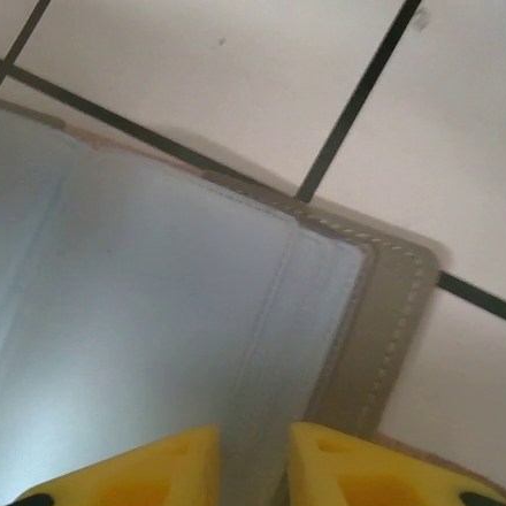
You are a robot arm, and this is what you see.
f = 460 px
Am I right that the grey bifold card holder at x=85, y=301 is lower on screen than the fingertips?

No.

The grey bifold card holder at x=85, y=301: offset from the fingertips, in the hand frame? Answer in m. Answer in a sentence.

It's 0.039 m to the left, 0.021 m up and 0.024 m forward.

